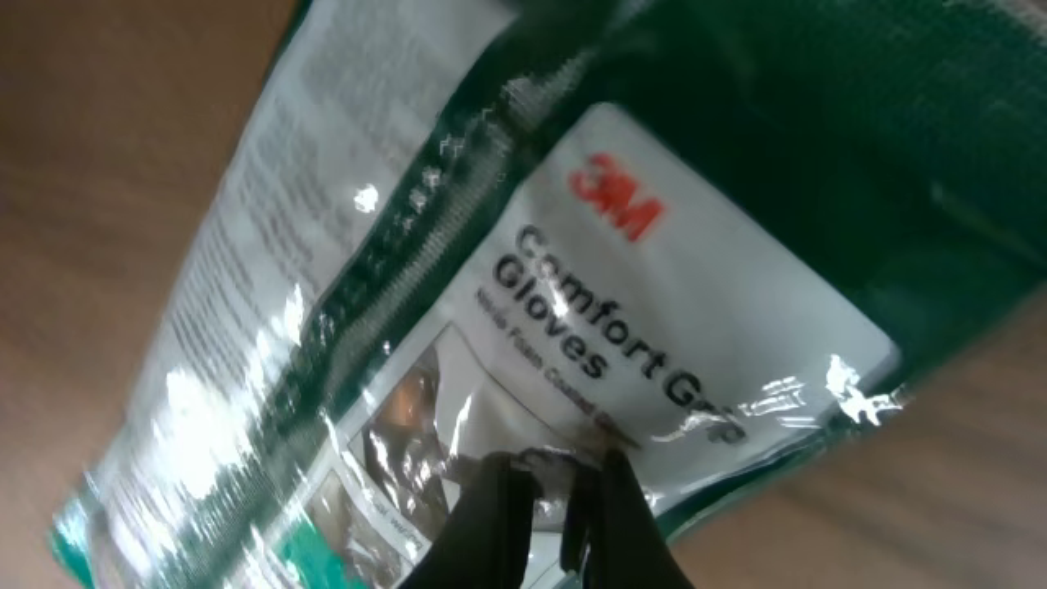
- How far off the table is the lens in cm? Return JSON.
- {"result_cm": 9.8}
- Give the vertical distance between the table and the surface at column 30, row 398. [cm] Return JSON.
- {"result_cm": 0.0}
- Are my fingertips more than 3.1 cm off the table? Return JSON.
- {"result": false}
